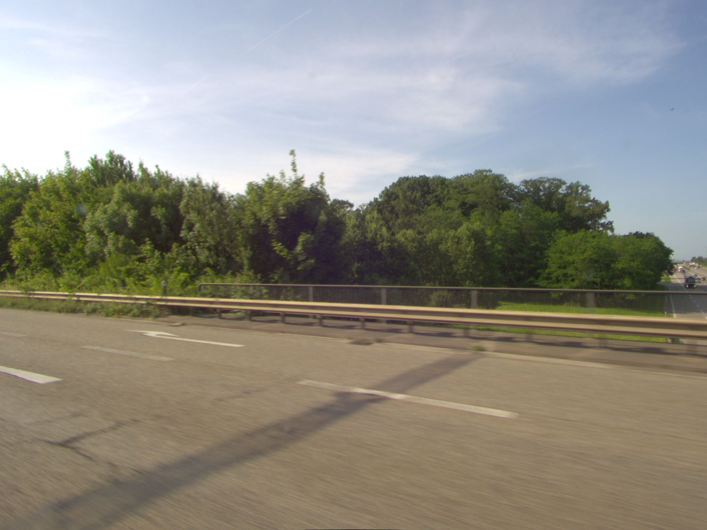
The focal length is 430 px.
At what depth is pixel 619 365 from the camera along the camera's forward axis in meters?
7.39

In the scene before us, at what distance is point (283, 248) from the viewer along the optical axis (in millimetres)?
19123

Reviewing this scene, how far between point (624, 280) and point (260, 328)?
85.5 meters

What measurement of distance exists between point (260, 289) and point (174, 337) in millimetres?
4105

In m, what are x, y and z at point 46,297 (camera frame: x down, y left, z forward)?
(1.40, 13.52, 18.98)

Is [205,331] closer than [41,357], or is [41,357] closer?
[41,357]

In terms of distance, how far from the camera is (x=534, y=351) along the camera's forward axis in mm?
8236

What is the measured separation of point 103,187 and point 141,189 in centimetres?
523

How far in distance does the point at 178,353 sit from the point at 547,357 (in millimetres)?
6971

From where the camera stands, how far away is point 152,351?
853 centimetres

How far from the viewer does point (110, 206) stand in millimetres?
21550

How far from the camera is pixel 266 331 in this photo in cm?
1159

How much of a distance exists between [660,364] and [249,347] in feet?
24.6

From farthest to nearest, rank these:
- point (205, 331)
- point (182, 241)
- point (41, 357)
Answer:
point (182, 241)
point (205, 331)
point (41, 357)

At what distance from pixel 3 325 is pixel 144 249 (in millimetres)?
8657

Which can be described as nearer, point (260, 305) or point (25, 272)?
point (260, 305)

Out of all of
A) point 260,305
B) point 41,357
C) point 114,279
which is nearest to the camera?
point 41,357

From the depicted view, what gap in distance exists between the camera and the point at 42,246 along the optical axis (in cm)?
2433

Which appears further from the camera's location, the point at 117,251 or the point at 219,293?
the point at 117,251

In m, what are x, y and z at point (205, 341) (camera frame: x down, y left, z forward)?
(1.68, 3.38, 9.86)

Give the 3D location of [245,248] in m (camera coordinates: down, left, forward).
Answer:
(-0.67, 4.61, 18.41)

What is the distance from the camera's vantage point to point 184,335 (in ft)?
35.4

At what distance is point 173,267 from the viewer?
19381 millimetres
